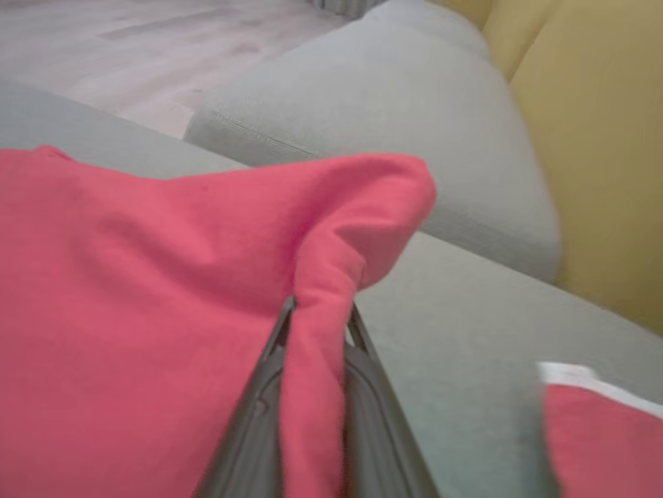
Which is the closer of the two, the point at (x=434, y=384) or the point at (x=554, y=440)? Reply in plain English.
Closer: the point at (x=554, y=440)
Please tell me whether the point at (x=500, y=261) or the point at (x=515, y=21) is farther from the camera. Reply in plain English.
The point at (x=515, y=21) is the farther one.
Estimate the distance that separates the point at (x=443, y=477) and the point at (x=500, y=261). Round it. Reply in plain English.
Somewhere around 35cm.
